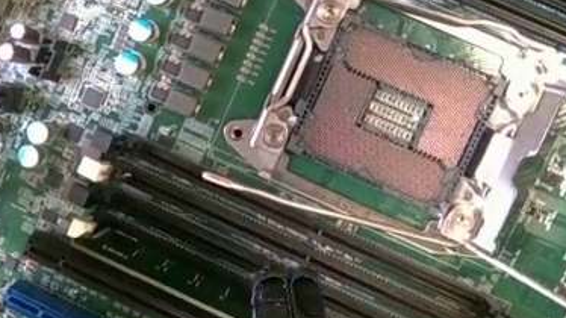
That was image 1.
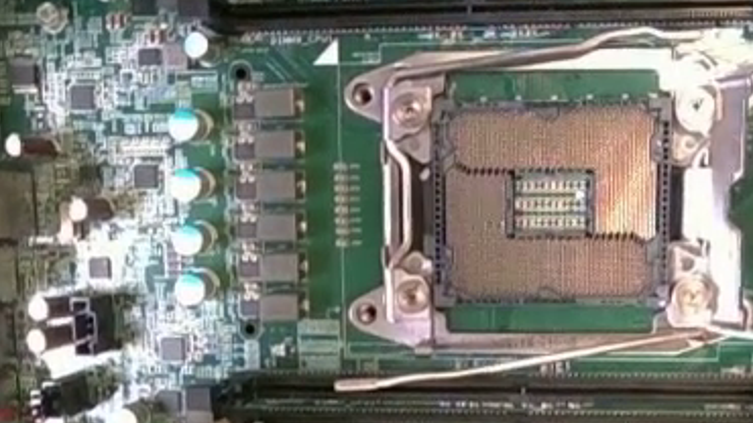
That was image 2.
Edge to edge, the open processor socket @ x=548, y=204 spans 6 cm.
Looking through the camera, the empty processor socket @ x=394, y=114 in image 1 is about 21 cm away.
